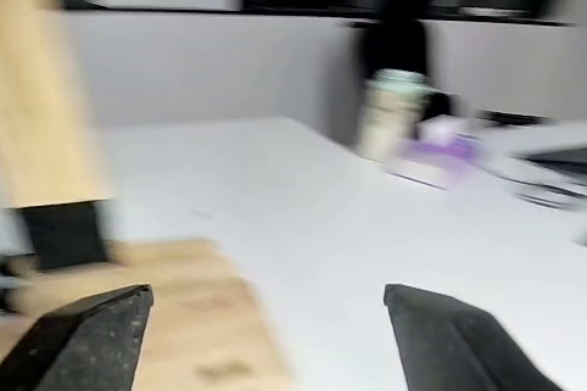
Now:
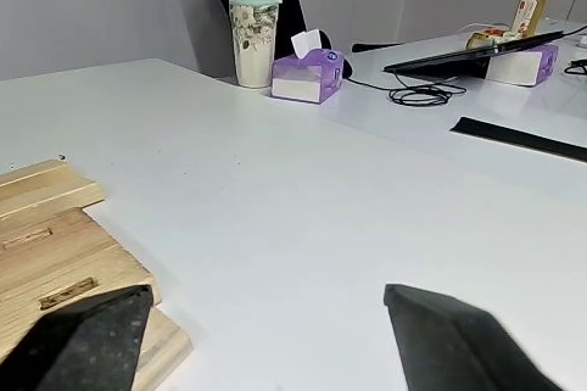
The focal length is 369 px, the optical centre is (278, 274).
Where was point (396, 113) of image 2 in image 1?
[525, 213]
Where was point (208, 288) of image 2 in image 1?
[323, 387]
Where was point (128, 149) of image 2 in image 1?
[260, 214]
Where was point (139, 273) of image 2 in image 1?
[268, 364]
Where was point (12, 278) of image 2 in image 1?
[167, 343]
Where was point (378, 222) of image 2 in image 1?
hidden
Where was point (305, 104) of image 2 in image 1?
[429, 187]
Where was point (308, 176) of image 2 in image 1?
[426, 275]
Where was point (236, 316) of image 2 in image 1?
out of view
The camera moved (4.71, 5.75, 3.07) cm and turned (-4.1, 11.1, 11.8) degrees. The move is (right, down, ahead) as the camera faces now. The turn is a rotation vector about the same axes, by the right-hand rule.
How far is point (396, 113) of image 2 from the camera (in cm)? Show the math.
Match in image 1: (525, 213)
Lens distortion: small
Corrected for the turn = (525, 213) rotated by (4.1, -11.1, -11.8) degrees = (418, 154)
Parallax in y = 154 - 113 = 41 px
Pixels from centre = 154 - 274 = -120 px
Depth = (focal length * move down - pixels from centre * move ahead) / parallax = (369 * 5.75 - (-120) * 3.07) / 41 = (2121.75 - (-368.4)) / 41 = 2490.15 / 41 = 60.7 cm
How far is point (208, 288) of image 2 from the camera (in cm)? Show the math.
Match in image 1: (323, 387)
Lens distortion: small
Corrected for the turn = (323, 387) rotated by (4.1, -11.1, -11.8) degrees = (270, 354)
Parallax in y = 354 - 288 = 66 px
Pixels from centre = 354 - 274 = 80 px
Depth = (focal length * move down - pixels from centre * move ahead) / parallax = (369 * 5.75 - 80 * 3.07) / 66 = (2121.75 - 245.6) / 66 = 1876.15 / 66 = 28.4 cm
